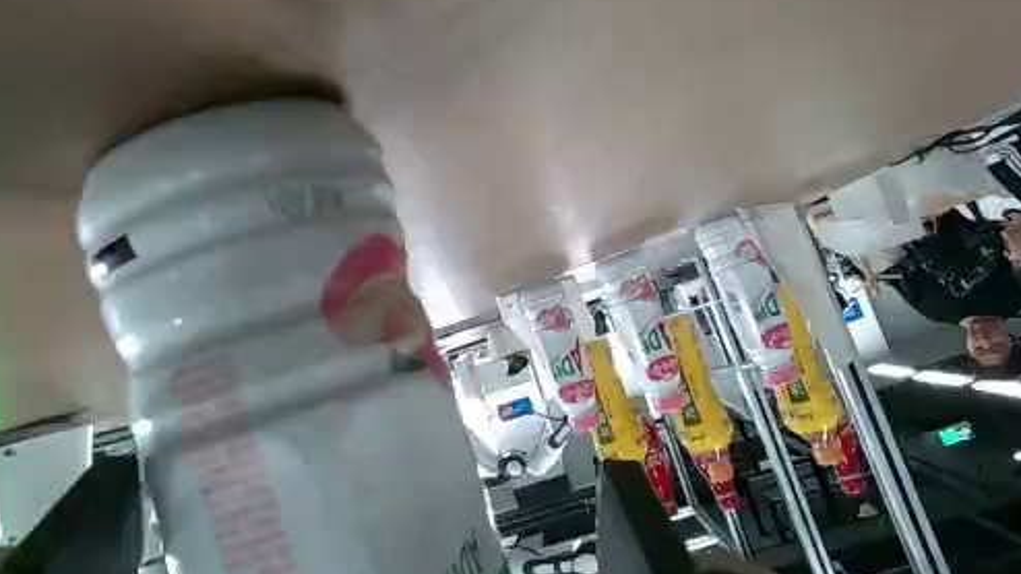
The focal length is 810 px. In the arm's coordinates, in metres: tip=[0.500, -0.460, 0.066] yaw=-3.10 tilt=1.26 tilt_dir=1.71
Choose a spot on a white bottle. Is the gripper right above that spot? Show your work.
White bottle: at (333, 546)
Where the gripper would land: (268, 127)
Error right in the image: about -0.008 m, after correcting for the viewing angle (in raw pixels, the point is right of the landing spot)
Error up in the image: about 0.023 m, after correcting for the viewing angle (in raw pixels, the point is below the landing spot)
Image right, in the arm's axes = (cos(yaw), sin(yaw)) = (cos(-3.10), sin(-3.10)) = (-0.999, -0.042)
Image up, in the arm's axes = (-sin(yaw), cos(yaw)) = (0.042, -0.999)
Move = error right * image right + error up * image up = -0.008 * (-0.999, -0.042) + 0.023 * (0.042, -0.999) = (0.009, -0.023) m
Target = tip + move = (0.500, -0.460) + (0.009, -0.023) = (0.509, -0.483) m
Length of the move = sqrt(0.009^2 + (-0.023)^2) = 0.025 m
Lined up (within 0.02 m)? 0.025 >= 0.02, so no
